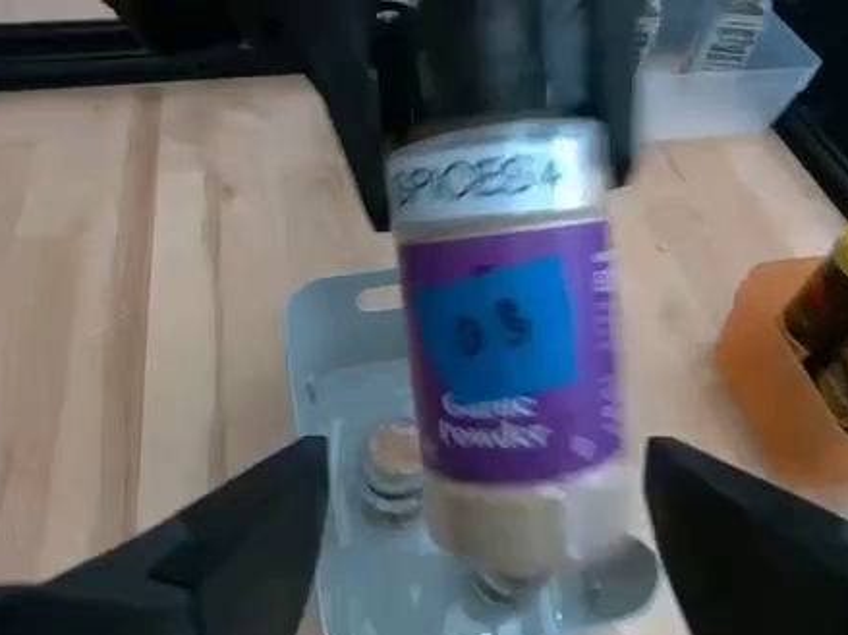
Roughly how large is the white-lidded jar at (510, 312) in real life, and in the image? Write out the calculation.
Real span ≈ 8.8 cm
Endpoints: (495, 124), (533, 582)
Apparent span = sqrt((533 - 495)^2 + (582 - 124)^2) = 460 px
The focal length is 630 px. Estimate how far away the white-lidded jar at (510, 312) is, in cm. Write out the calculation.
Distance from the camera = focal length * real span / apparent span = 630 * 8.8 / 460 = 12.1 cm
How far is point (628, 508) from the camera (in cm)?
13.2
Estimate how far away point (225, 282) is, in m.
0.42
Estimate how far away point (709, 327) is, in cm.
42.8
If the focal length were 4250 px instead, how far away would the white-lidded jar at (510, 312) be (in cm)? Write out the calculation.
Distance from the camera = focal length * real span / apparent span = 4250 * 8.8 / 460 = 81.3 cm
